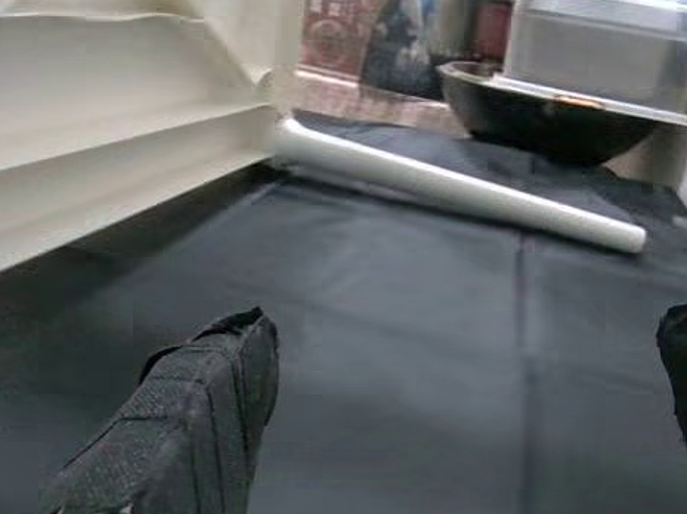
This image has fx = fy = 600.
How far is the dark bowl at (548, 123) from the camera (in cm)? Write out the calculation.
Actual span ≈ 29.4 cm
Opposite edges: (443, 88), (627, 150)
Span in pixels = √((627 - 443)² + (150 - 88)²) = 194 px
Depth = focal length · actual span / span in pixels = 600 · 29.4 / 194 = 90.9 cm
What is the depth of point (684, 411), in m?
0.096
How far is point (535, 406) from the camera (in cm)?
35.6
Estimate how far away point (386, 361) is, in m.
0.371
